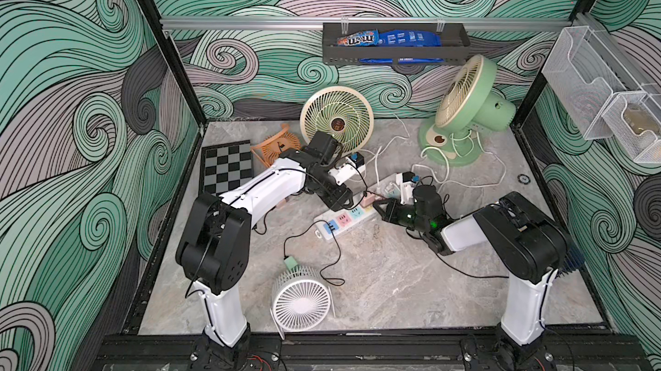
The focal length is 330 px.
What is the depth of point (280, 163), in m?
0.643
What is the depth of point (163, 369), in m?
0.728
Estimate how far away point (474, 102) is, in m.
0.871
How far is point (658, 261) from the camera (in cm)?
72.6
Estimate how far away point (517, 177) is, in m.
1.071
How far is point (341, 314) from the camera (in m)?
0.807
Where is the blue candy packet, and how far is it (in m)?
(387, 38), 0.942 m
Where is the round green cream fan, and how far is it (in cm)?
(346, 115), 103.4 cm
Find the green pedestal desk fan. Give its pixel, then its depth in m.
(471, 103), 0.878 m
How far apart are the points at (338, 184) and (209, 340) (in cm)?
41.1
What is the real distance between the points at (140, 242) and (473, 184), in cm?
98.1
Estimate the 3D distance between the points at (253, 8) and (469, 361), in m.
1.044
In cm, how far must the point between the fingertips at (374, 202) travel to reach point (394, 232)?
10.0
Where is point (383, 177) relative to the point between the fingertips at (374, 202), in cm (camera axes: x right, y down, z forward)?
3.6, -6.8, 7.1
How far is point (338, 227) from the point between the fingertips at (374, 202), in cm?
12.6
